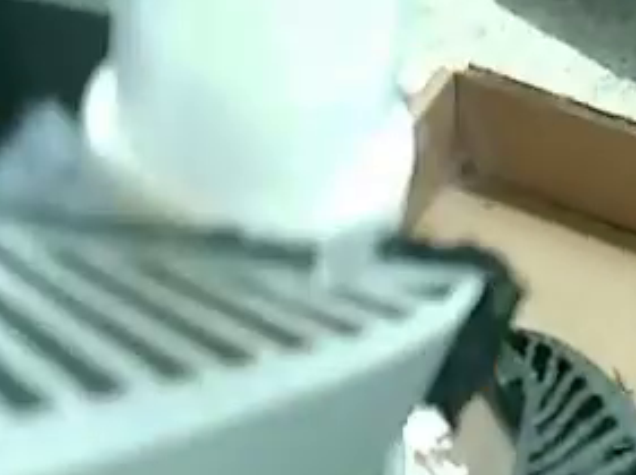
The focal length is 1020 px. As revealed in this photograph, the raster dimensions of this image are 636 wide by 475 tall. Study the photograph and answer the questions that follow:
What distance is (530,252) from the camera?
12.20 inches

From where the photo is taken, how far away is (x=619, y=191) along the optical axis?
30.4 cm

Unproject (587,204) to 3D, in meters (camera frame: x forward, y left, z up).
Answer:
(0.314, -0.084, 0.010)

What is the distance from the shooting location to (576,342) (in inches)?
11.40

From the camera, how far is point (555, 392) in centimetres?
11.1

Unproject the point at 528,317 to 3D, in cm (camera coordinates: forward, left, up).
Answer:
(29.6, -6.1, -2.3)

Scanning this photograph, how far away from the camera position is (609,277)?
0.303 meters

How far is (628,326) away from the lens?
0.957 ft

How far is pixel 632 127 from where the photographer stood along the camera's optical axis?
11.34 inches

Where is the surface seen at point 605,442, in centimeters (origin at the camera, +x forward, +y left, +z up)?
(10.0, -2.8, -2.0)

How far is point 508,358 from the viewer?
0.392 feet

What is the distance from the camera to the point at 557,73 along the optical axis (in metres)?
0.364
